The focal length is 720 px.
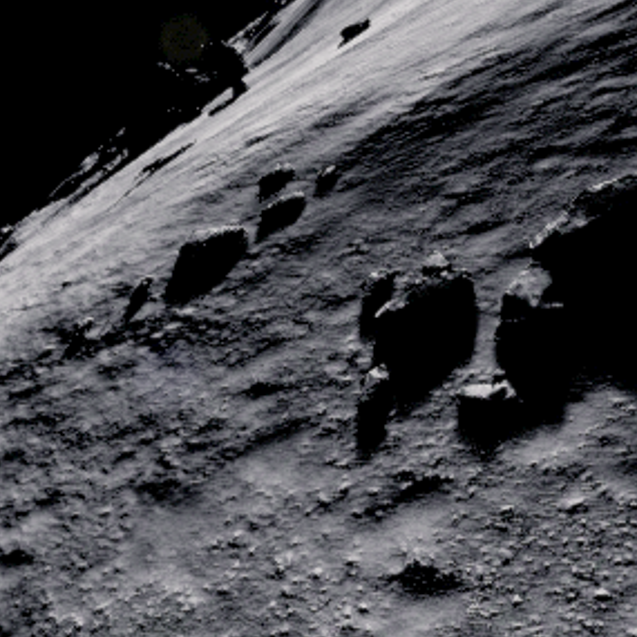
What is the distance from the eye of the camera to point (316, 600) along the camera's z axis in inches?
301

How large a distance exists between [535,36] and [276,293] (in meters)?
8.75

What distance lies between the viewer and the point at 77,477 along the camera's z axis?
11.3 m

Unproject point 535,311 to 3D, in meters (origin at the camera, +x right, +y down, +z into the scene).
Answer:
(2.39, -0.18, 9.06)

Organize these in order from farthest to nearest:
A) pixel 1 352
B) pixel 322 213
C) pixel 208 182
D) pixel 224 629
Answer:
pixel 208 182
pixel 1 352
pixel 322 213
pixel 224 629

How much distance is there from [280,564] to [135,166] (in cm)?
4711

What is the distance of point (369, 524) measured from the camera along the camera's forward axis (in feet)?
26.6

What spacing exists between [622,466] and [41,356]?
42.2 ft

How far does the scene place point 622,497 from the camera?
23.4ft

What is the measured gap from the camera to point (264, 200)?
55.9 feet

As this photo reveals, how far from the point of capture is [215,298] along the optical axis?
556 inches

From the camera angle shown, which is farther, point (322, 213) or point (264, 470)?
point (322, 213)

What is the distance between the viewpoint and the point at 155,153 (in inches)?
2058

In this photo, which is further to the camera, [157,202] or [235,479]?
[157,202]

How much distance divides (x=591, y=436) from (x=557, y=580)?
1495mm

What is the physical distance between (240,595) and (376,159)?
32.5 ft

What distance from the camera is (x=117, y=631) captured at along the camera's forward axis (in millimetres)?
8397

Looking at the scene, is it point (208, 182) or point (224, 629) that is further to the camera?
point (208, 182)

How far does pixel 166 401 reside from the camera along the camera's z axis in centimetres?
1187

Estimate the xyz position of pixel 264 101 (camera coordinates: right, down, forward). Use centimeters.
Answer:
(-268, -1065, 3395)

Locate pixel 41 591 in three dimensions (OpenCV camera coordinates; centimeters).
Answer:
(-363, 345, 948)

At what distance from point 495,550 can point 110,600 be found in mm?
4441

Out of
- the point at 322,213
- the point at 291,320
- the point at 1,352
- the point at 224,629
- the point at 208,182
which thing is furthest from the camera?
the point at 208,182
